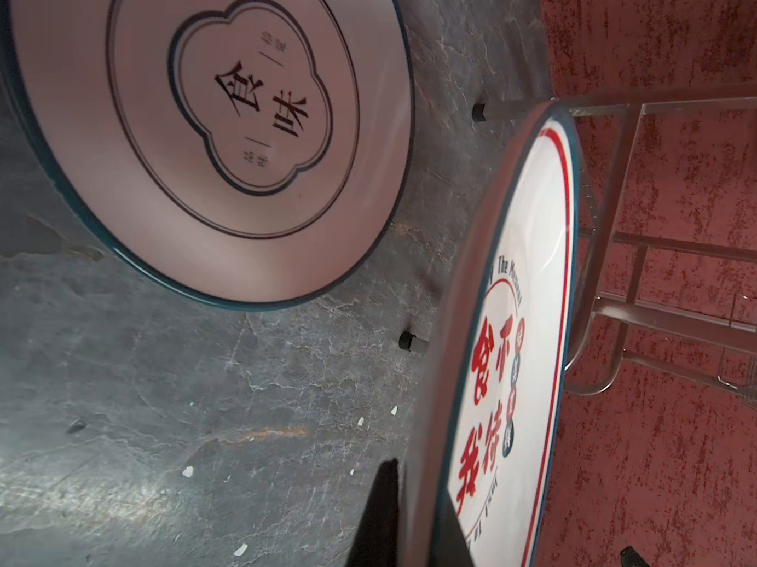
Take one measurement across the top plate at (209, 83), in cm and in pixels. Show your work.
Physical size ≈ 19.3 cm
Edge pixels: (23, 125), (411, 125)
Size in pixels = 411 - 23 = 388 px
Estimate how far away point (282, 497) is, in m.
0.267
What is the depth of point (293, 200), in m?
0.211
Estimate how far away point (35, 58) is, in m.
0.115
